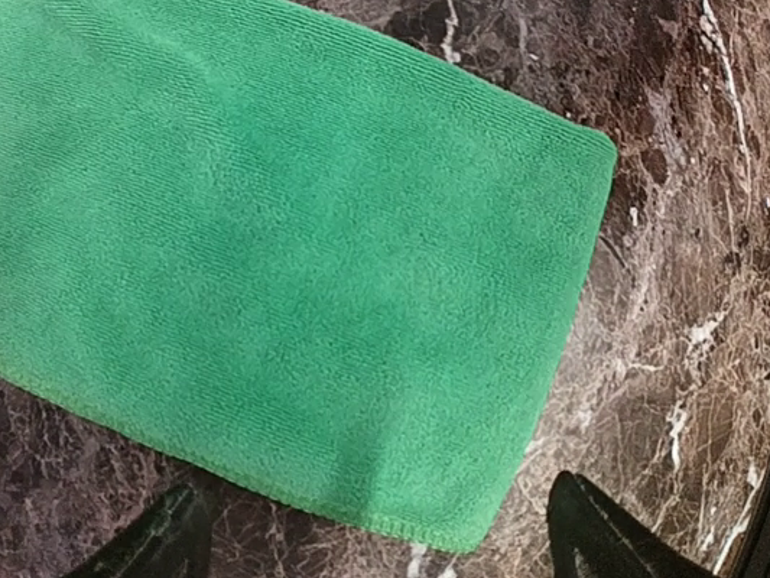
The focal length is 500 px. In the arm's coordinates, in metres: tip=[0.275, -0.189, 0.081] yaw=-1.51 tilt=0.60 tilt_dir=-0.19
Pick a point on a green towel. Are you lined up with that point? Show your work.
Green towel: at (228, 223)
Going straight down, the gripper lands at: (353, 453)
Gap right in the picture ~ -0.037 m
Gap up in the picture ~ 0.069 m
Picture right, in the arm's axes = (cos(yaw), sin(yaw)) = (cos(-1.51), sin(-1.51)) = (0.061, -0.998)
Picture up, in the arm's axes = (-sin(yaw), cos(yaw)) = (0.998, 0.061)
Move = gap right * picture right + gap up * picture up = -0.037 * (0.061, -0.998) + 0.069 * (0.998, 0.061) = (0.067, 0.041) m
Goal = tip + move = (0.275, -0.189) + (0.067, 0.041) = (0.342, -0.148) m
Length of the move = sqrt(0.067**2 + 0.041**2) = 0.079 m
Lined up (within 0.02 m)? 0.079 >= 0.02, so no
